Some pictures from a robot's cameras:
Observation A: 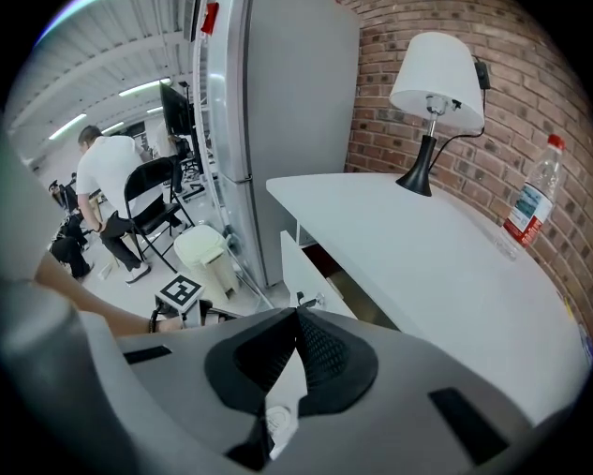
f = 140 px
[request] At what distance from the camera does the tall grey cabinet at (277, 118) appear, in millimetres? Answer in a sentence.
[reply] The range from the camera to the tall grey cabinet at (277, 118) is 366 millimeters.
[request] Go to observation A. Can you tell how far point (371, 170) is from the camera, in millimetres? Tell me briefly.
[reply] Measured from the camera, point (371, 170) is 609 millimeters away.
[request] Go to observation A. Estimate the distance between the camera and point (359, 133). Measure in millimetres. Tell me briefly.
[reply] The distance from the camera to point (359, 133) is 573 millimeters.
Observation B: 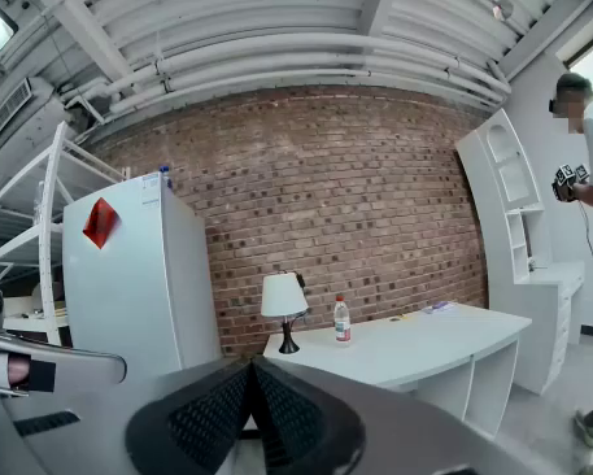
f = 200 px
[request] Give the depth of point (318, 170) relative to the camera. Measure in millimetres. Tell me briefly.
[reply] Point (318, 170) sits 1313 millimeters from the camera.
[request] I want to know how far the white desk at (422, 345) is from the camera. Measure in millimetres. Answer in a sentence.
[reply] The range from the camera to the white desk at (422, 345) is 687 millimeters.
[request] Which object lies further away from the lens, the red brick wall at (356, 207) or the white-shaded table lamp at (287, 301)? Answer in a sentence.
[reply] Between the red brick wall at (356, 207) and the white-shaded table lamp at (287, 301), the greater distance from the camera belongs to the red brick wall.
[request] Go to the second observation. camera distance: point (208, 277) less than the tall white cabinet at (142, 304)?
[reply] No
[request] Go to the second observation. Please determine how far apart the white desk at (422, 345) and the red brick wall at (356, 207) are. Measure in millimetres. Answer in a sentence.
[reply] distance from the white desk at (422, 345) to the red brick wall at (356, 207) is roughly 876 millimeters
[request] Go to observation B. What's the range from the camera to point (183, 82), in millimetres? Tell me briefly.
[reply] Point (183, 82) has a depth from the camera of 1057 millimeters.
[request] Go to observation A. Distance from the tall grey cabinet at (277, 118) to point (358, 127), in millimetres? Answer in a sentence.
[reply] The estimated distance from the tall grey cabinet at (277, 118) to point (358, 127) is 447 millimeters.
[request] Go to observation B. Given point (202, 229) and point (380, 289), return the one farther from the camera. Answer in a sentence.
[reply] Of point (202, 229) and point (380, 289), the more remote from the camera is point (380, 289).
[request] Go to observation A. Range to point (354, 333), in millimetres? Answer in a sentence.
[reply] Seen from the camera, point (354, 333) lies at a depth of 69 millimeters.
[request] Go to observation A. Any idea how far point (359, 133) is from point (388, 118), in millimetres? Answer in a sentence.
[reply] Measured point to point, point (359, 133) and point (388, 118) are 167 millimeters apart.
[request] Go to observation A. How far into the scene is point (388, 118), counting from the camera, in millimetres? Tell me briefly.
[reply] In camera coordinates, point (388, 118) has a depth of 429 millimeters.
